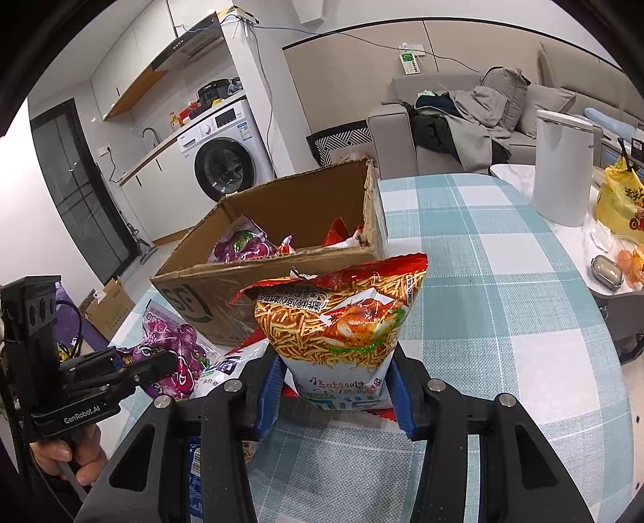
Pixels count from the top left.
What is the distance between the camera and the shiny snack bags at column 342, row 318 in metres? Answer: about 0.082 meters
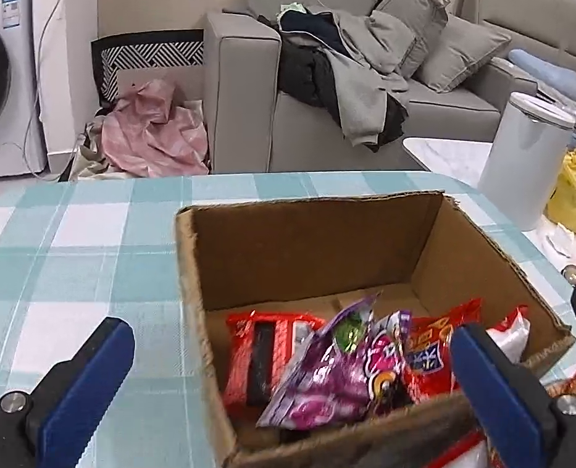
What is the distance between the camera and the open cardboard box at column 302, row 250 in metres? Answer: about 0.298 meters
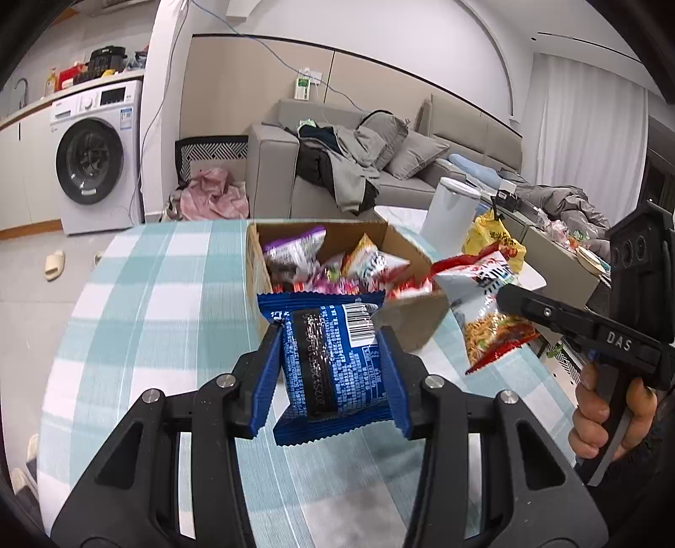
What is the distance between the camera and the cardboard box at column 418, row 324 in metres? Answer: about 0.290 meters
